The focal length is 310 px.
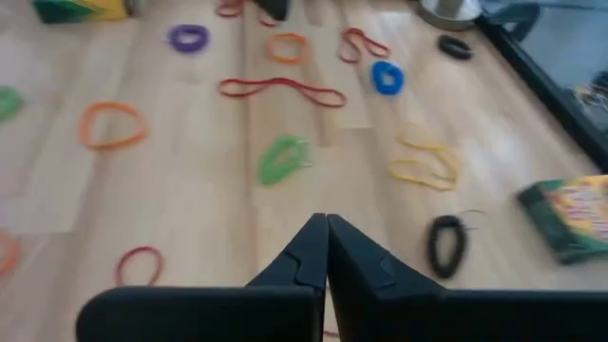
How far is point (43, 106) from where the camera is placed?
0.301 m

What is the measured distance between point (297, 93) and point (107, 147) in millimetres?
203

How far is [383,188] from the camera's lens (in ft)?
0.961

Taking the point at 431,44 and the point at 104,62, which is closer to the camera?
the point at 104,62

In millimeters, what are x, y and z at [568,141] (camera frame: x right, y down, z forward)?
(322, -40, 368)

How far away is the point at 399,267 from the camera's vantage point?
6.8 centimetres

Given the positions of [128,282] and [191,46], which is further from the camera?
[191,46]

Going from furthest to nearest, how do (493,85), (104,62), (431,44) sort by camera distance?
(431,44), (493,85), (104,62)

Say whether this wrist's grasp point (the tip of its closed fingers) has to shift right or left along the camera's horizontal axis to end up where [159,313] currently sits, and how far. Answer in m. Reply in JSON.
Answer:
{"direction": "left", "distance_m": 0.027}

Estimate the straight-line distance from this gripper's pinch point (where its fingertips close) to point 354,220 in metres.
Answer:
0.165

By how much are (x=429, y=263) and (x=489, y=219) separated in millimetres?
85

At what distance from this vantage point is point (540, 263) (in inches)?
10.48

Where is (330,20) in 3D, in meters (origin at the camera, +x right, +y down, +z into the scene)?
(0.042, -0.235, 0.467)

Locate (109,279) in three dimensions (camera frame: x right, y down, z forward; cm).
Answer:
(-13.7, 7.5, 21.7)

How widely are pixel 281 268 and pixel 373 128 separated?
294mm

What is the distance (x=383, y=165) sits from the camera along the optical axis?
12.19 inches

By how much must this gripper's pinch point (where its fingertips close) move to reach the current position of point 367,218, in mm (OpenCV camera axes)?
(47, 20, 163)

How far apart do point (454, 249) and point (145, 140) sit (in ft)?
0.977

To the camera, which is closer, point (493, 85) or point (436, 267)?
point (436, 267)

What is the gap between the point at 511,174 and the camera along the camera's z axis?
32.4 centimetres

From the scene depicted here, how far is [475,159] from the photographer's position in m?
0.331

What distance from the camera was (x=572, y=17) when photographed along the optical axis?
8.625 ft

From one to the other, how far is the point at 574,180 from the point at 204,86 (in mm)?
389

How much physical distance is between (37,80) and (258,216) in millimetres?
284

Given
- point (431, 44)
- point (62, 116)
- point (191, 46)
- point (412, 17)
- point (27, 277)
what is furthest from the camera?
point (412, 17)

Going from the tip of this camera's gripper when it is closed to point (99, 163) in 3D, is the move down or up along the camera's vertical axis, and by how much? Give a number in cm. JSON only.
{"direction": "up", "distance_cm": 2.7}

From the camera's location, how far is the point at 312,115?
0.340m
